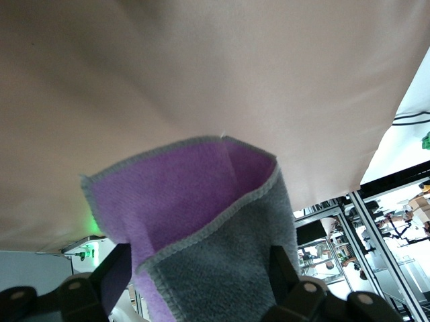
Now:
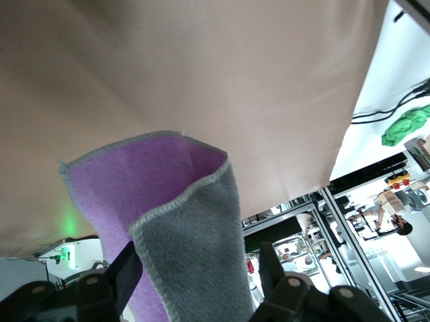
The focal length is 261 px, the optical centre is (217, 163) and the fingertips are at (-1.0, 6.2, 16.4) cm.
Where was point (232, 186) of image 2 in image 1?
[284, 200]
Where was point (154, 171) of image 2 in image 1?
[191, 186]
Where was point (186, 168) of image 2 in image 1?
[228, 179]
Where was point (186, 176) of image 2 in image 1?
[228, 189]
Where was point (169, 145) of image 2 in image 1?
[207, 153]
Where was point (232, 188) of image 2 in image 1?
[284, 202]
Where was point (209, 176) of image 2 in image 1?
[255, 190]
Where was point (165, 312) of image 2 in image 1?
out of view
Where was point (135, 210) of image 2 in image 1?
[170, 234]
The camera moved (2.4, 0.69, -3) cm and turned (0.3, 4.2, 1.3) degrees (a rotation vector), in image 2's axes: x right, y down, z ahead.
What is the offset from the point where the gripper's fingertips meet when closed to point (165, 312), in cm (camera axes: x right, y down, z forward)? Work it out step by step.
Same point in image 1: out of view, so can't triangulate
Depth ≈ 17.0 cm
Right of the camera = (x - centre x) × depth / focal length = (165 - 217) × 17.0 / 261 = -3.4 cm
Down from the camera = (y - centre y) × depth / focal length = (312 - 163) × 17.0 / 261 = 9.7 cm
Offset = (right, down, depth) - fingertips = (-3.4, 9.7, 17.0) - (-1.0, 6.2, 16.4) = (-2.4, 3.5, 0.6) cm
If I closed now, would that point be between the fingertips? no
